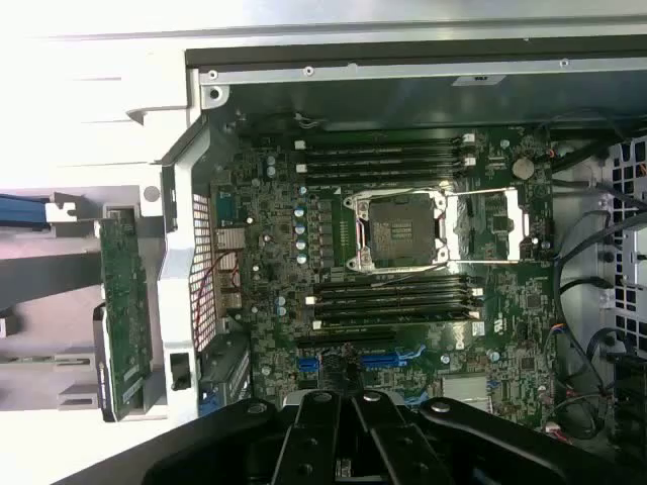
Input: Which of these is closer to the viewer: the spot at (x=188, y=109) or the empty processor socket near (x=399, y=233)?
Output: spot at (x=188, y=109)
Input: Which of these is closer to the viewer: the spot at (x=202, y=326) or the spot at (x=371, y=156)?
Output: spot at (x=202, y=326)
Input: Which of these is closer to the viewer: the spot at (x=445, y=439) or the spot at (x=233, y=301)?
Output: spot at (x=445, y=439)
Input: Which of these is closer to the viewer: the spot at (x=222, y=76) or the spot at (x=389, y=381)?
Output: spot at (x=222, y=76)
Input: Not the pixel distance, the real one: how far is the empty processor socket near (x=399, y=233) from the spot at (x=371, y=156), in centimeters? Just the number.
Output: 7.4
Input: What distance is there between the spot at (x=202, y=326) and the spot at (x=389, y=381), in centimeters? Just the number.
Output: 18.1
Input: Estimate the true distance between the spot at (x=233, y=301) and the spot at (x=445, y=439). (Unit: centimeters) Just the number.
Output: 26.8
